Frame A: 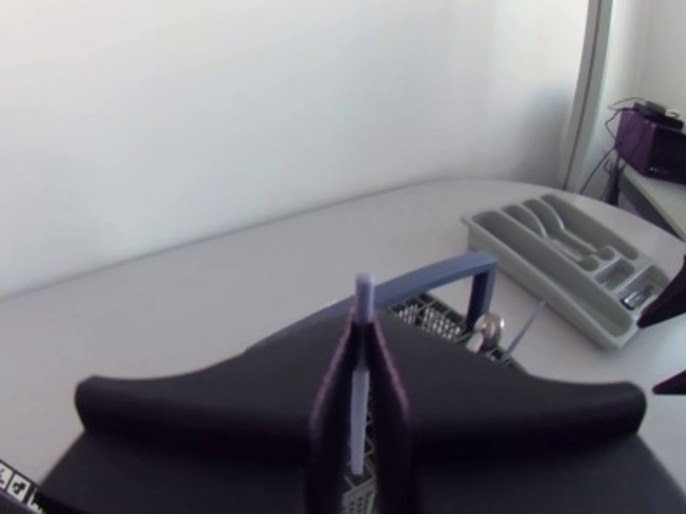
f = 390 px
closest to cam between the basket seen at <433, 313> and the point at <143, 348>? basket seen at <433, 313>
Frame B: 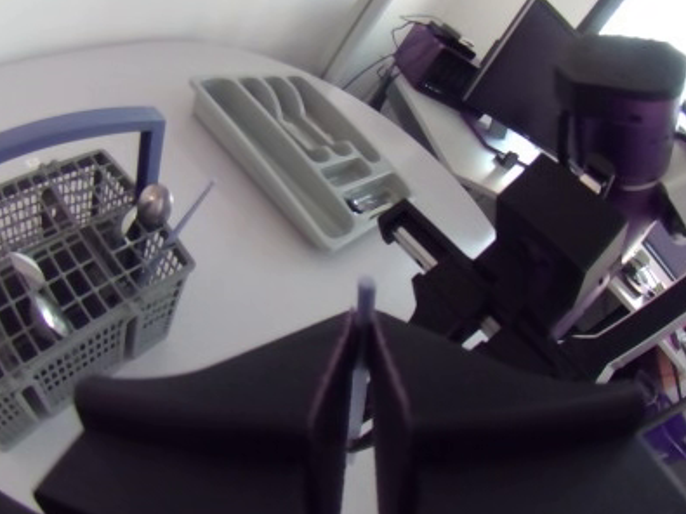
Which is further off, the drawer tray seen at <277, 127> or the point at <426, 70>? point at <426, 70>
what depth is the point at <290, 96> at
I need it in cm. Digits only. 70.2
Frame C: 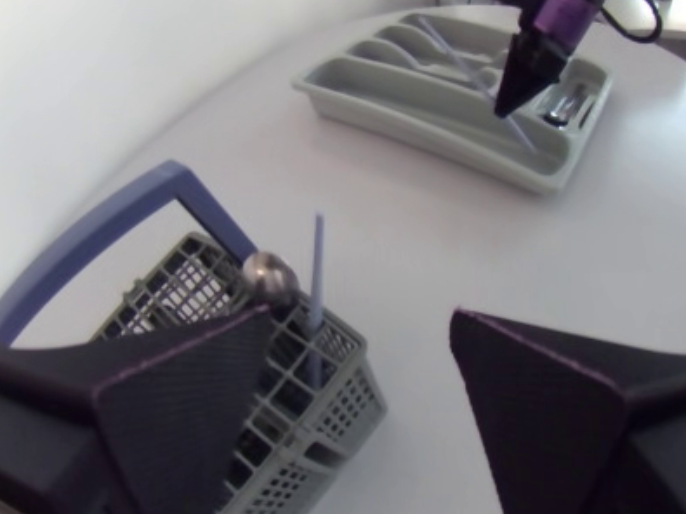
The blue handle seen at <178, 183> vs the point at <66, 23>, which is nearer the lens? blue handle seen at <178, 183>
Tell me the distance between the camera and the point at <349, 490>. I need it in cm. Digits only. 24.1
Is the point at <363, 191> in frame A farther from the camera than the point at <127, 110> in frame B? Yes.
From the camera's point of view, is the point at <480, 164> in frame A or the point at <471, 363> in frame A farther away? point at <480, 164> in frame A
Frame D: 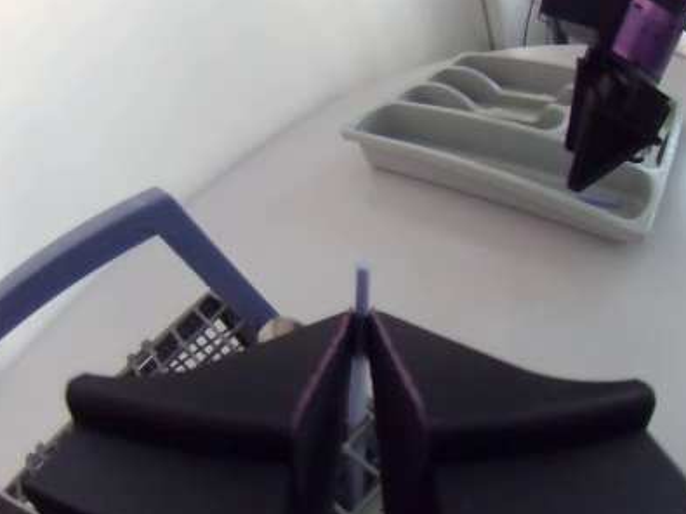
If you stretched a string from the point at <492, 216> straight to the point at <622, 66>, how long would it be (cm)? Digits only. 19.5
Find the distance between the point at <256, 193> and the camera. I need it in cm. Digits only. 54.1
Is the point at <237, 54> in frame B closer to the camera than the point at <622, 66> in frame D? No.
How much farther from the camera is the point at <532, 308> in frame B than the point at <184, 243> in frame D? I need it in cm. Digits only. 3.8
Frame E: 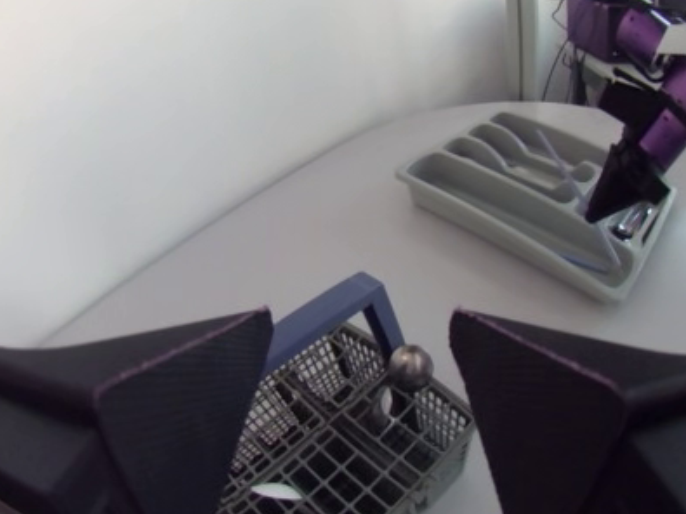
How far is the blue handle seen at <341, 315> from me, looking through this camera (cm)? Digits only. 18.7
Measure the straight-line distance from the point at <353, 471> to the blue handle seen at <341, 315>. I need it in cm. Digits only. 10.5
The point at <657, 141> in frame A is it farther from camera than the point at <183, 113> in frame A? Yes.
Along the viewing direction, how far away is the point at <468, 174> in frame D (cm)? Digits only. 34.7
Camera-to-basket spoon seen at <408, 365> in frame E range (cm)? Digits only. 23.4
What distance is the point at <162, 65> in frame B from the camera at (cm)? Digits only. 62.9
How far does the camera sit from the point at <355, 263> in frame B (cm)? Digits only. 56.0
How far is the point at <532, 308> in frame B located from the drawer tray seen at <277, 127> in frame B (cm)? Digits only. 52.3
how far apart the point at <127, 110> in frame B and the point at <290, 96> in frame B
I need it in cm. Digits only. 54.1
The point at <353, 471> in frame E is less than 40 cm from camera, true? Yes.
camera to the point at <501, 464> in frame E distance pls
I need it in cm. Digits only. 7.4
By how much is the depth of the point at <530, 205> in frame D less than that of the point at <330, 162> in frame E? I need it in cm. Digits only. 41.5
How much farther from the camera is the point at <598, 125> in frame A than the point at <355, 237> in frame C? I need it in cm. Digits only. 89.0
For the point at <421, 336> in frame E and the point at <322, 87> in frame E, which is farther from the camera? point at <322, 87> in frame E
